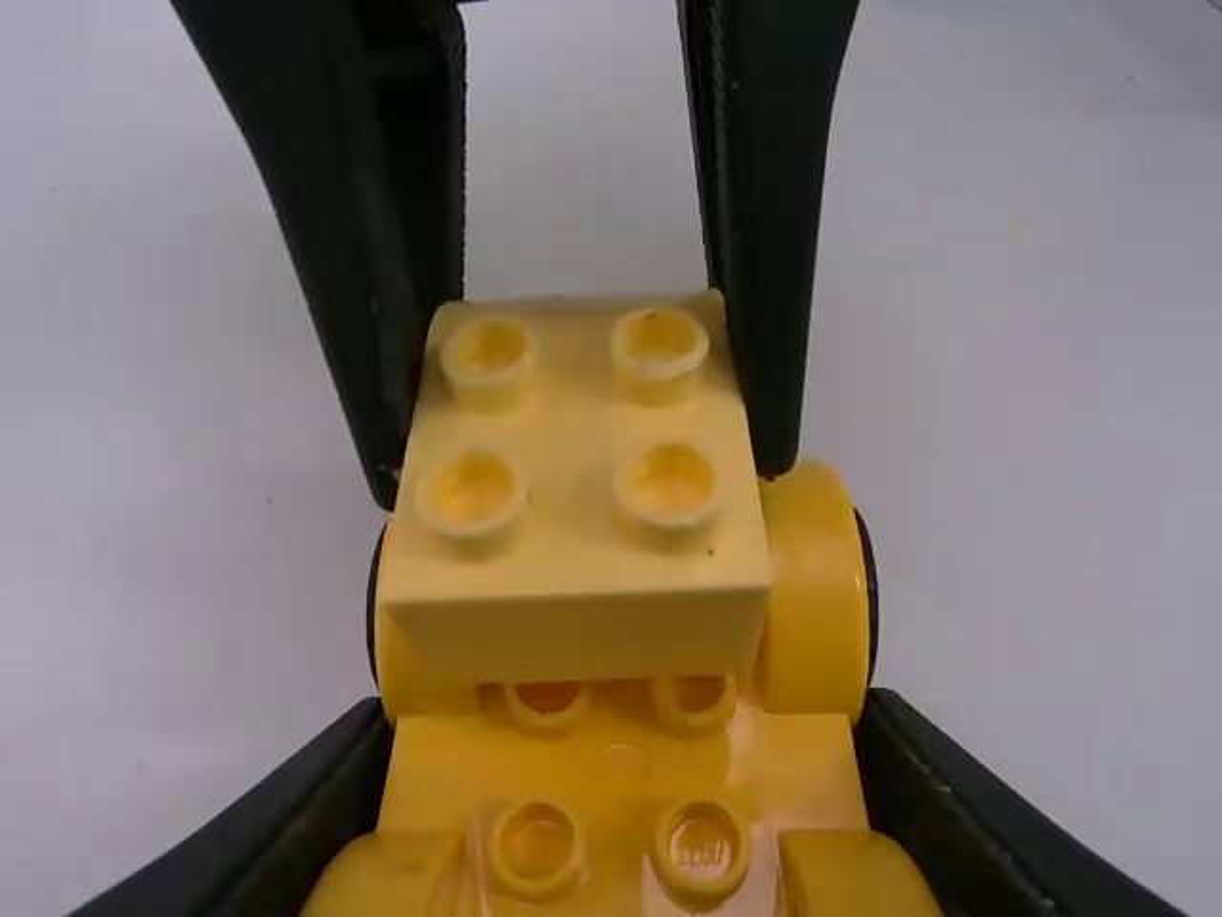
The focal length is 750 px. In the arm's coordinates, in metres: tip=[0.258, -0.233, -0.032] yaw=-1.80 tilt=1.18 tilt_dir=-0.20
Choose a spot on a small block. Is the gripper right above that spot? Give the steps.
Small block: at (573, 419)
Where the gripper would land: (631, 736)
Error right in the picture ≈ -0.002 m
Error up in the picture ≈ 0.013 m
Picture right, in the arm's axes = (cos(yaw), sin(yaw)) = (cos(-1.80), sin(-1.80)) = (-0.227, -0.974)
Picture up, in the arm's axes = (-sin(yaw), cos(yaw)) = (0.974, -0.227)
Move = error right × picture right + error up × picture up = -0.002 × (-0.227, -0.974) + 0.013 × (0.974, -0.227) = (0.013, -0.001) m
Target = tip + move = (0.258, -0.233) + (0.013, -0.001) = (0.271, -0.234) m
Length of the move = √(0.013² + (-0.001)²) = 0.013 m
Lined up (within 0.02 m)? 0.013 < 0.02, so yes
